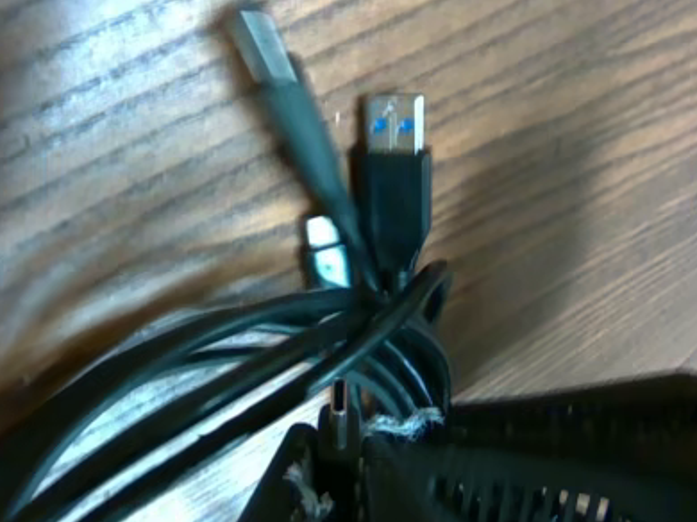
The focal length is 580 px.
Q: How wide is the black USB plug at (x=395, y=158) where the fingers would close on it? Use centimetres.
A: 1.7 cm wide.
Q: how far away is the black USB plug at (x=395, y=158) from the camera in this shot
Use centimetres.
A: It's about 13.7 cm away.
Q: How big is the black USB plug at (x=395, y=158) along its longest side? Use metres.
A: I make the black USB plug at (x=395, y=158) about 0.047 m.
